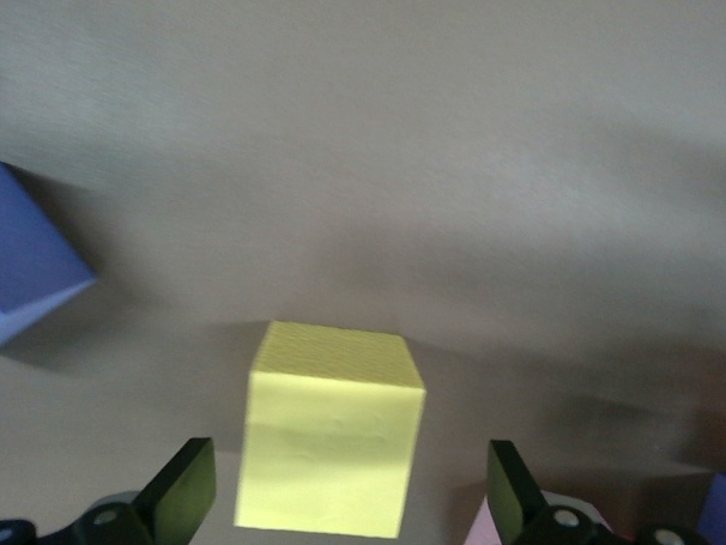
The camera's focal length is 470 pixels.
**Robot: what's my move to the yellow block located at x=334, y=393 in my own frame, on all axes?
1) left 0.01 meters, down 0.03 meters and back 0.00 meters
2) left 0.01 meters, up 0.03 meters and back 0.00 meters**
2

